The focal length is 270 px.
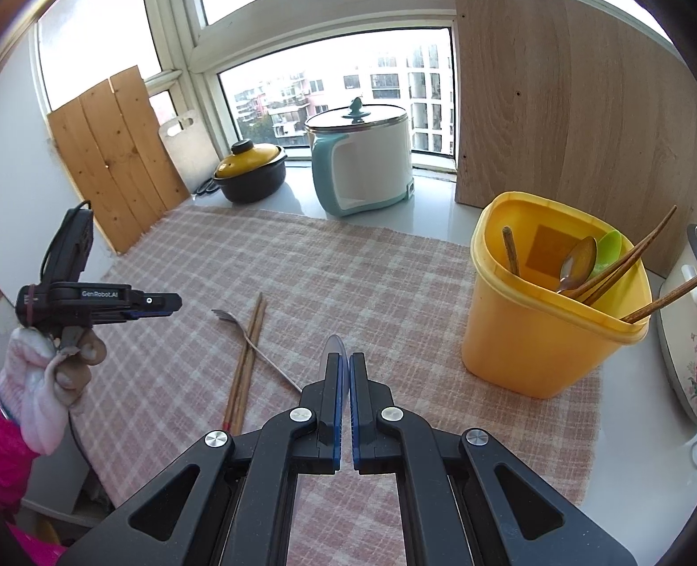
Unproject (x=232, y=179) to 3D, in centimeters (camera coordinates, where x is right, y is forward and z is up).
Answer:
(-22.9, 48.0, 20.7)

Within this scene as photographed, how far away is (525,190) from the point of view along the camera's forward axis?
0.351 meters

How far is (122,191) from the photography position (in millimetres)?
475

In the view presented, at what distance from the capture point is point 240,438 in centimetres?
6.9

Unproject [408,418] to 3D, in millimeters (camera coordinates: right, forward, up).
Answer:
(18, 74, -41)

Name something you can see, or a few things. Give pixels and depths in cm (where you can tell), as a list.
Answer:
- checked cloth [373, 279]: 33.6 cm
- thin pale utensil [335, 346]
- yellow holder [542, 332]: 13.7 cm
- counter [431, 204]: 43.8 cm

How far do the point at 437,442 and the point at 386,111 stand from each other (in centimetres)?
45.9

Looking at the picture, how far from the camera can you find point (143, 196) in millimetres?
536

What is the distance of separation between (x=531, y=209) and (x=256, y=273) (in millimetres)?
348

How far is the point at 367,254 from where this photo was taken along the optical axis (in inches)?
14.37

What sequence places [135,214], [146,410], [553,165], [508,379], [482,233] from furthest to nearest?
1. [135,214]
2. [553,165]
3. [146,410]
4. [508,379]
5. [482,233]

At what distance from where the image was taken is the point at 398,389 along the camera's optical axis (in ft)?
0.782

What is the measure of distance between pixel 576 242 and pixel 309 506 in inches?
12.75

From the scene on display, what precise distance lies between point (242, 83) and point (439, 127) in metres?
0.545

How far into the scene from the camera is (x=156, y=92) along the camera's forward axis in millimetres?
476

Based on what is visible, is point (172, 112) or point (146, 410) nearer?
point (146, 410)

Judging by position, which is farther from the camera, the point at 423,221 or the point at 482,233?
the point at 423,221

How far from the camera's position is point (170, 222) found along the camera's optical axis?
568 millimetres
